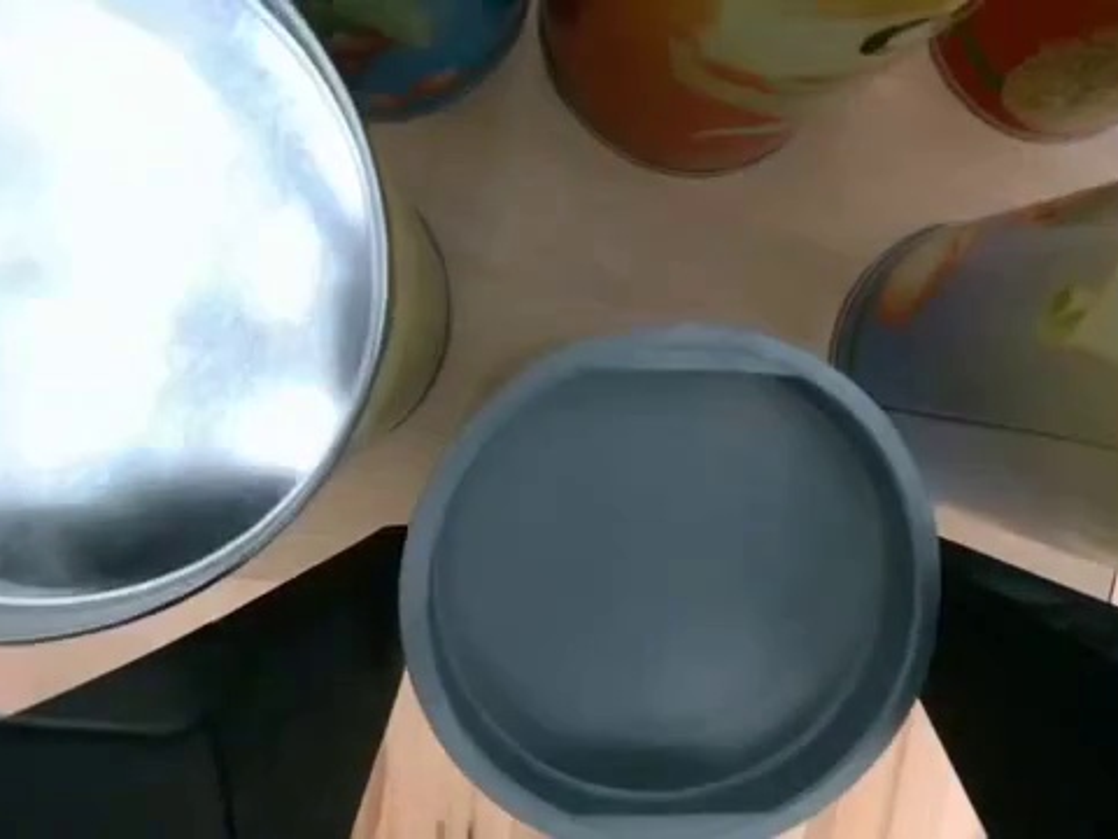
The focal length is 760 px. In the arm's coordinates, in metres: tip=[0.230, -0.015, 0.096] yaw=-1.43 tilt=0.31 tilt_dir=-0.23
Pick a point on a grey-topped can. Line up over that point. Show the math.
Grey-topped can: at (678, 572)
Spot straight below the gripper: (661, 552)
Error right in the picture ≈ 0.000 m
Error up in the picture ≈ 0.000 m
Picture right, in the arm's axes = (cos(yaw), sin(yaw)) = (cos(-1.43), sin(-1.43)) = (0.140, -0.990)
Picture up, in the arm's axes = (-sin(yaw), cos(yaw)) = (0.990, 0.140)
Move = error right × picture right + error up × picture up = 0.000 × (0.140, -0.990) + 0.000 × (0.990, 0.140) = (0.000, 0.000) m
New position = tip + move = (0.230, -0.015) + (0.000, 0.000) = (0.230, -0.015) m
Length of the move = √(0.000² + 0.000²) = 0.000 m
Lined up before the move (within 0.02 m)? 0.000 < 0.02, so yes
